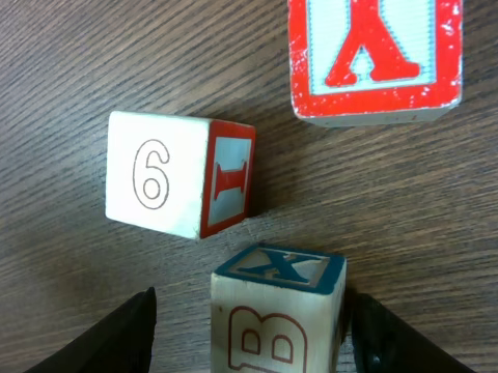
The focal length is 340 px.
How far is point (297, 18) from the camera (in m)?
0.07
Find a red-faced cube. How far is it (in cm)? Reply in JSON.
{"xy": [376, 48], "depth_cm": 6.3}
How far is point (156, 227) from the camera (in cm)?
8.6
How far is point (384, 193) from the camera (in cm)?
9.3
